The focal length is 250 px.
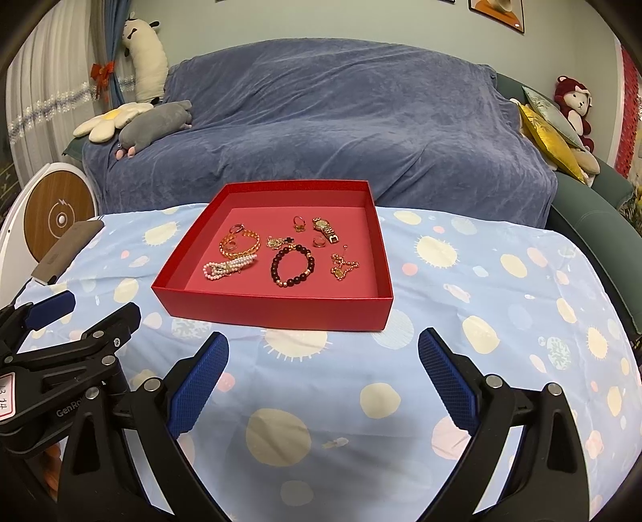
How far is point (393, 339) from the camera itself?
0.226m

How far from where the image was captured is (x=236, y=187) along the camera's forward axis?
0.387 meters

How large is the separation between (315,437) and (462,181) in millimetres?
866

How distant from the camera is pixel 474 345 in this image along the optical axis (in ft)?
0.675

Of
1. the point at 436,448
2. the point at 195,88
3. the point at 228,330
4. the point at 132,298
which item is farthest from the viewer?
the point at 195,88

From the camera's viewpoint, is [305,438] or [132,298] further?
[132,298]

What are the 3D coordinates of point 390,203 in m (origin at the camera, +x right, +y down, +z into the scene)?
(0.232, -0.192, 0.793)

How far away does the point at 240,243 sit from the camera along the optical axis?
33.8 centimetres

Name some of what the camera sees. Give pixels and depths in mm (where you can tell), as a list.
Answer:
- red shallow box (277, 307): 211 mm
- dark bead bracelet (292, 265)
- gold watch (326, 230): 338 mm
- cloth (482, 281): 277 mm
- thin gold chain (342, 267)
- gold chain bracelet (240, 244)

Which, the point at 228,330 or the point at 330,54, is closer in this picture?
the point at 228,330

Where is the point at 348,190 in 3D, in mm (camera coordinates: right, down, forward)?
(43, -111, 383)

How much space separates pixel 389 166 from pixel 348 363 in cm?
69.5

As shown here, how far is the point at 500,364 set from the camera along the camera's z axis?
0.186 meters

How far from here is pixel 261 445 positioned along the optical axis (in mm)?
150

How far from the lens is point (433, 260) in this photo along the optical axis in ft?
1.020

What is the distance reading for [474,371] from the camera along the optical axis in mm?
71

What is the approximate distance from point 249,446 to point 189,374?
0.130 metres

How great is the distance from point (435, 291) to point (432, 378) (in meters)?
0.193
